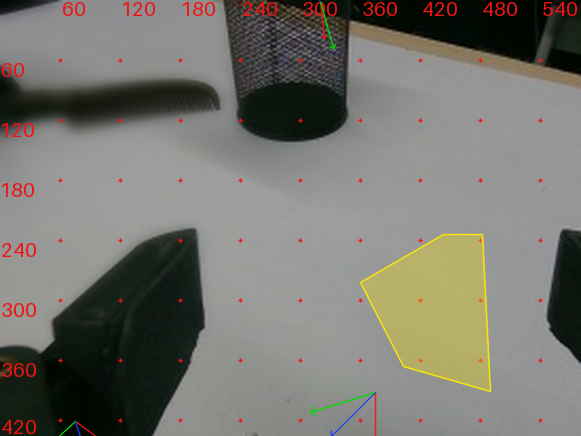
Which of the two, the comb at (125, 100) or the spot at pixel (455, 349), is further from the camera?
the comb at (125, 100)
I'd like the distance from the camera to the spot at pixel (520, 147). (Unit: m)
0.308 m
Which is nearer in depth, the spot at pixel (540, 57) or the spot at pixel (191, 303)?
the spot at pixel (191, 303)
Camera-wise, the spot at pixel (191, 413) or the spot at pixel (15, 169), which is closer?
the spot at pixel (191, 413)
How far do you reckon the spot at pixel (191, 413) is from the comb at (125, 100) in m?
0.261 m
